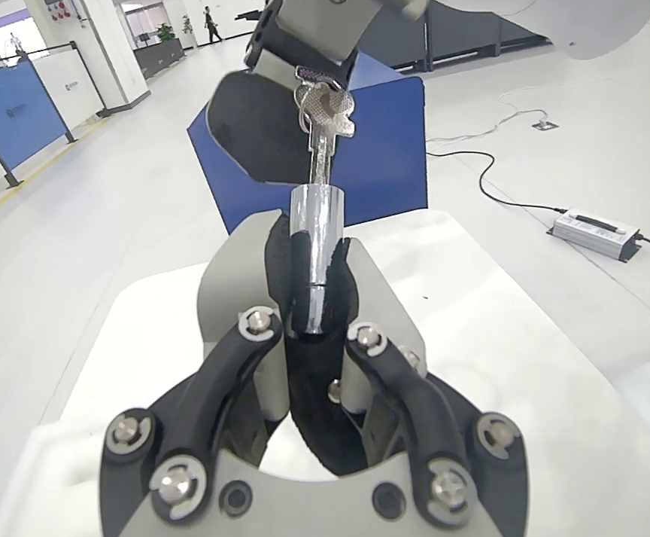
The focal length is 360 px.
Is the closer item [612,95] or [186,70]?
[612,95]

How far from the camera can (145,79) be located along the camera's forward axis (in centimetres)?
633.7

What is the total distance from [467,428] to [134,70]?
698.0 cm

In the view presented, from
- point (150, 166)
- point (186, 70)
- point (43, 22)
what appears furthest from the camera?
point (186, 70)

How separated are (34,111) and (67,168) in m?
0.975

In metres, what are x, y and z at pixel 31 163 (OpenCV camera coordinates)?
(-3.595, -1.278, 4.100)

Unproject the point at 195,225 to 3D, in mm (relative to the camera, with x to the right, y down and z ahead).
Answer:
(-761, -251, 2080)

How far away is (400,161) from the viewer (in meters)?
0.656

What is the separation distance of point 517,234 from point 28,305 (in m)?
2.358

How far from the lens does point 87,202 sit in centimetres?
274.1

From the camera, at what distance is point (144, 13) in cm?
582.3

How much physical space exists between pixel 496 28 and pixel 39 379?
4919 mm

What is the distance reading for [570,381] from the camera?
356mm

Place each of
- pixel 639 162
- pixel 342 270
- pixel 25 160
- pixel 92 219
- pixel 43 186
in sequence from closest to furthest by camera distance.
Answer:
pixel 342 270, pixel 639 162, pixel 92 219, pixel 43 186, pixel 25 160

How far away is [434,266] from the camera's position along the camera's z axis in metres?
0.528

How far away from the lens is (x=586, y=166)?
1.831 metres

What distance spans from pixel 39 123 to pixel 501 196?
196.61 inches

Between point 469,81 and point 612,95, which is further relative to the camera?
point 469,81

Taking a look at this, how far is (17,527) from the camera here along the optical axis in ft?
0.973

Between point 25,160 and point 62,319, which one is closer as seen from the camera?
point 62,319

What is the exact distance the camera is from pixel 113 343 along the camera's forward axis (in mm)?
525

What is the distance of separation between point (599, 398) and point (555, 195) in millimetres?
1656

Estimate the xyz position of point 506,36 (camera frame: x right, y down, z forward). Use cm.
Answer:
(205.3, -260.1, 384.8)
